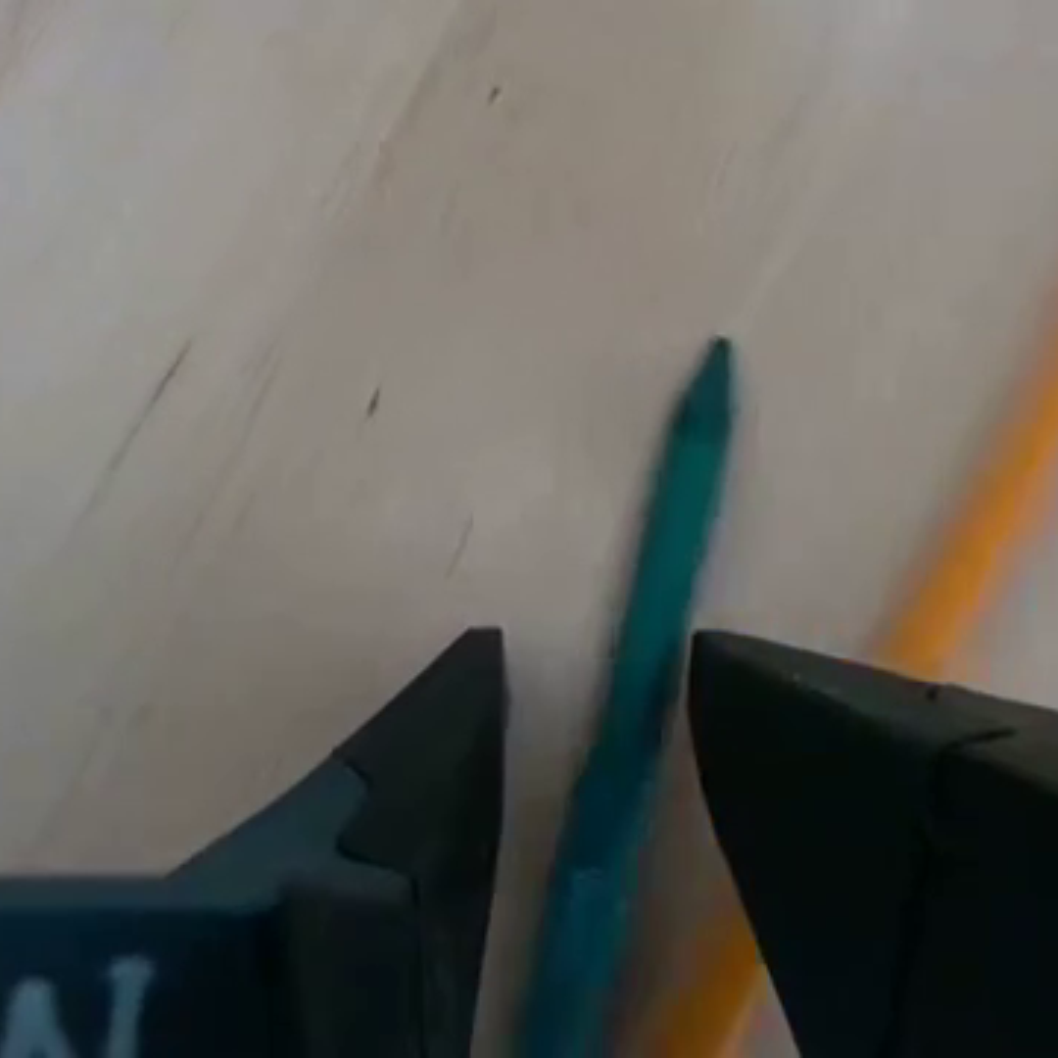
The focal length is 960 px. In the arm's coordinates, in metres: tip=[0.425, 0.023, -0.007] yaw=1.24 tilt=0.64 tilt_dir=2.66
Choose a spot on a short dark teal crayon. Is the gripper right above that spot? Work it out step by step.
Short dark teal crayon: at (645, 662)
Spot straight below the gripper: (605, 688)
Gap right in the picture: about 0.004 m
Gap up in the picture: about 0.003 m
Picture right, in the arm's axes = (cos(yaw), sin(yaw)) = (cos(1.24), sin(1.24)) = (0.325, 0.946)
Picture up, in the arm's axes = (-sin(yaw), cos(yaw)) = (-0.946, 0.325)
Move = gap right * picture right + gap up * picture up = 0.004 * (0.325, 0.946) + 0.003 * (-0.946, 0.325) = (-0.002, 0.005) m
Goal = tip + move = (0.425, 0.023) + (-0.002, 0.005) = (0.423, 0.028) m
Distance to move = sqrt((-0.002)^2 + 0.005^2) = 0.005 m
Lined up (within 0.02 m)? 0.005 < 0.02, so yes
